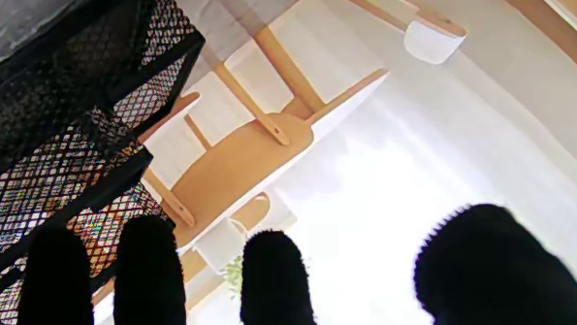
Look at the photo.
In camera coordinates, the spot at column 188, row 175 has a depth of 0.512 m.
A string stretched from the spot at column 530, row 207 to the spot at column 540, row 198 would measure 0.012 m.
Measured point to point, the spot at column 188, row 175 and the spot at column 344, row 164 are 0.147 m apart.
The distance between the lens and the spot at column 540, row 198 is 0.526 m.
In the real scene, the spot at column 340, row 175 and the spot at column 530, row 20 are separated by 0.235 m, point to point.
